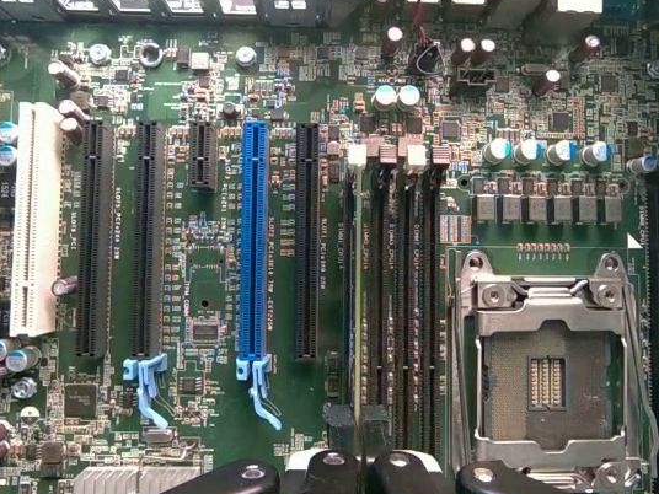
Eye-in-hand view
Depth reading at the point at 534,92? Answer: ~7.7 in
Give the depth of the point at 623,315 relative to the camera. Answer: ~7.5 in
Tell me how far into the scene the point at 69,189 sits, measured from the camera. Answer: ~7.5 in
Looking at this photo, what's the depth of the point at 332,66? Answer: ~7.7 in
Estimate the camera's range to the point at 343,82. Answer: ~7.7 in
Find out if the point at 508,387 is farther than 4 in from the camera
Answer yes or no. Answer: Yes
What depth does the camera see the point at 85,188 at? Answer: ~7.2 in
